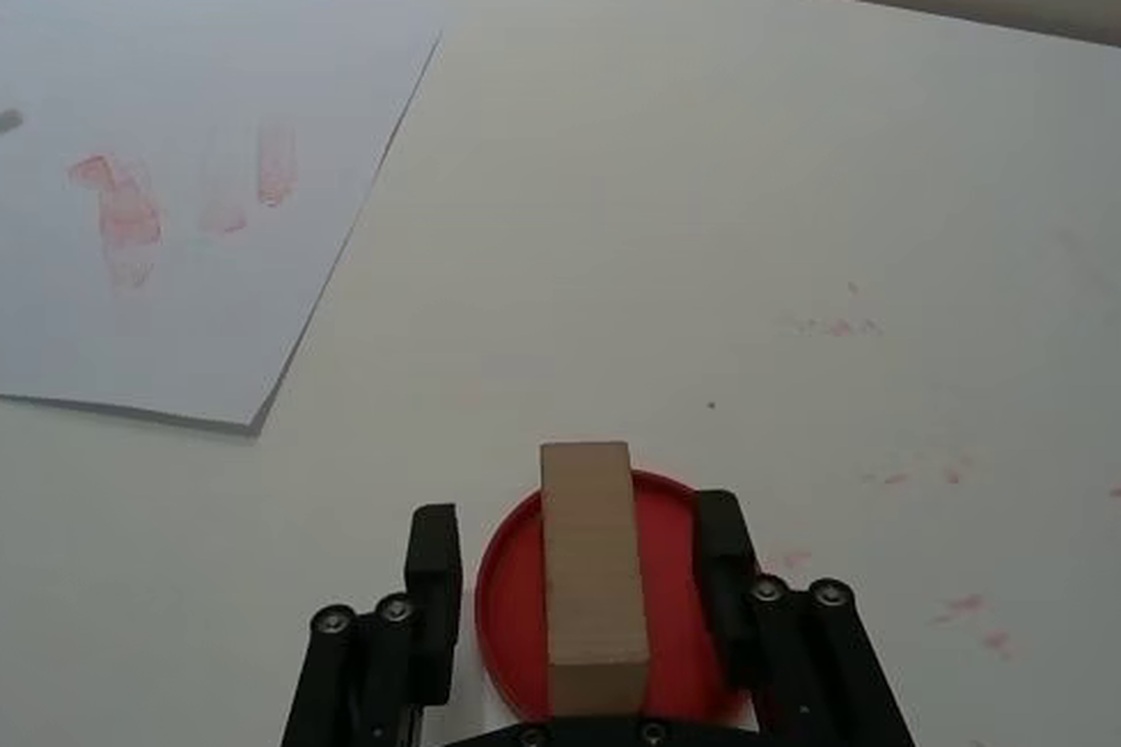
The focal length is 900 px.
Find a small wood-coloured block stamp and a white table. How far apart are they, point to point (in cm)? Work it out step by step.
Small wood-coloured block stamp: at (588, 606), depth ≈ 15.2 cm
White table: at (805, 207), depth ≈ 29.6 cm
Offset across the image ≈ 11.2 cm
Depth offset = 29.6 − 15.2 = 14.4 cm
Total distance = √(offset across the image² + depth offset²) = √(11.2² + 14.4²) = 18.2 cm
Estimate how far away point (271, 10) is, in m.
0.355
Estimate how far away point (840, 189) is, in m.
0.301
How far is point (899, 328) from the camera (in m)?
0.264
